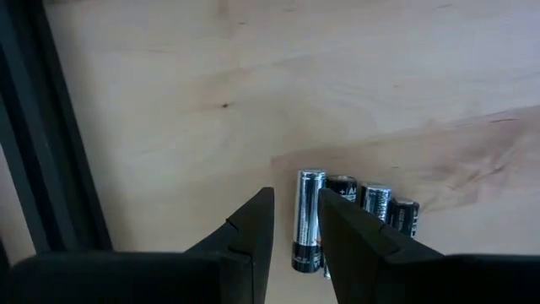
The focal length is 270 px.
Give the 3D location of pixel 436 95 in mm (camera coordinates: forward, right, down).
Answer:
(127, 77, -27)

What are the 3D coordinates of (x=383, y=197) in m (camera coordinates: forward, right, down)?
(0.124, 0.050, 0.019)

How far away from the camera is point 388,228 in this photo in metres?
0.071

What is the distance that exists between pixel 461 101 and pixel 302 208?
9.0 centimetres

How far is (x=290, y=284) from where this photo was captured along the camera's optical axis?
0.459 feet

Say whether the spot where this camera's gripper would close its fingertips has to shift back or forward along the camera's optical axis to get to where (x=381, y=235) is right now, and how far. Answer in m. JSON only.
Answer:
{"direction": "back", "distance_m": 0.043}

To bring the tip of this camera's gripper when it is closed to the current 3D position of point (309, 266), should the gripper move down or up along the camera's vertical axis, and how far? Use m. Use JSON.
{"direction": "down", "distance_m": 0.034}

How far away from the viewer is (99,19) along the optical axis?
0.125 m

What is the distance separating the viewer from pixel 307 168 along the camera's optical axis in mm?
132

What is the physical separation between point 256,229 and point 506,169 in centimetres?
13.3

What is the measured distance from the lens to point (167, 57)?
12.7 centimetres

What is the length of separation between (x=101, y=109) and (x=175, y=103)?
36 millimetres

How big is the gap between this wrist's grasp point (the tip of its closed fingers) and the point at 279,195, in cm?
2.5

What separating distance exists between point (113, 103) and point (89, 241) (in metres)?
0.067

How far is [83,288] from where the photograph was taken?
3.6 centimetres

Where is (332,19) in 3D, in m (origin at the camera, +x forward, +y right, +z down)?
(0.123, 0.027, -0.061)

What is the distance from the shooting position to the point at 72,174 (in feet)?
0.413

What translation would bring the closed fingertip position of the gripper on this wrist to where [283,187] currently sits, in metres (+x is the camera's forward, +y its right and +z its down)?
(0.024, -0.005, -0.003)

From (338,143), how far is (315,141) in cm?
1.1

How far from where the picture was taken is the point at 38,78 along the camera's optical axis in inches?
4.68

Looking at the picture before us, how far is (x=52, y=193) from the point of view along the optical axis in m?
0.119

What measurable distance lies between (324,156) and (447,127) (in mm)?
60
